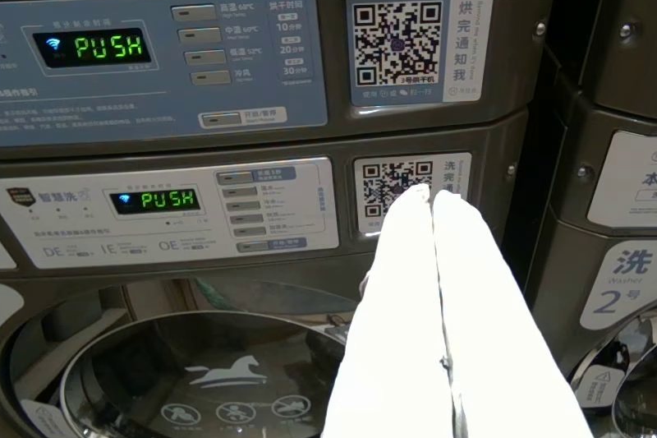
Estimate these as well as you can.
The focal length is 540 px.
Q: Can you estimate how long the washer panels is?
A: 288 mm.
